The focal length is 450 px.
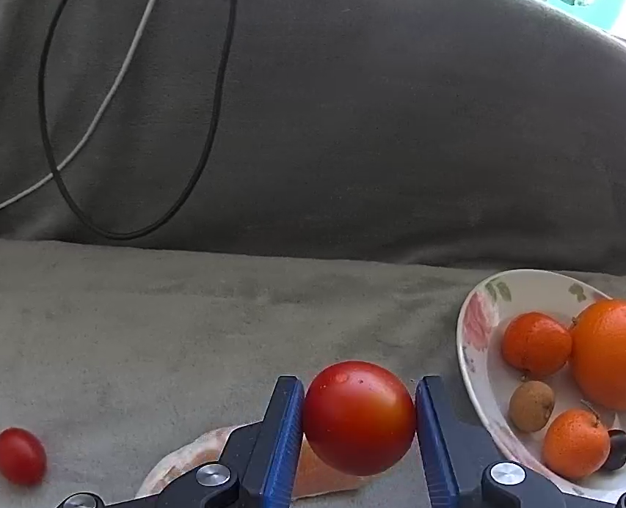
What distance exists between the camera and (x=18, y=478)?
0.462 feet

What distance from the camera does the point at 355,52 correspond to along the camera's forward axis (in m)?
0.23

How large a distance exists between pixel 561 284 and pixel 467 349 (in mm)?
116

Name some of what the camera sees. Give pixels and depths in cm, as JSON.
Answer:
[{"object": "cherry tomato", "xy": [19, 454], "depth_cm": 14.3}, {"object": "grey cushion", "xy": [134, 328], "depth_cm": 22.4}, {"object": "big red tomato", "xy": [359, 428], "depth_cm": 10.5}]

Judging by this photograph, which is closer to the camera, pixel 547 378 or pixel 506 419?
pixel 506 419

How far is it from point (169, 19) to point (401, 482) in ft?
0.83

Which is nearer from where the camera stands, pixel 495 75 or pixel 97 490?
pixel 97 490

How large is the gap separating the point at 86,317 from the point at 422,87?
0.23 meters

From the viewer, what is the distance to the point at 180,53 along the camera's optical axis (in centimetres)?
21.7

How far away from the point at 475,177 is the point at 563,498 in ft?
0.86

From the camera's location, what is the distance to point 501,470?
7.3cm

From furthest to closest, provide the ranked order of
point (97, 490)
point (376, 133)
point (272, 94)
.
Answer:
point (376, 133)
point (272, 94)
point (97, 490)

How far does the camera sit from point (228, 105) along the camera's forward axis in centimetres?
24.1

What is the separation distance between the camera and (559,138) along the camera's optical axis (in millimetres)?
282

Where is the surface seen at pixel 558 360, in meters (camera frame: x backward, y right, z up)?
(-0.224, 0.138, -0.060)

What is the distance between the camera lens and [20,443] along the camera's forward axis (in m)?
0.15

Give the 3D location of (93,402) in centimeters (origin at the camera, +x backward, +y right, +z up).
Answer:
(-18.7, -10.5, -6.8)

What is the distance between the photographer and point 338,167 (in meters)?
0.28
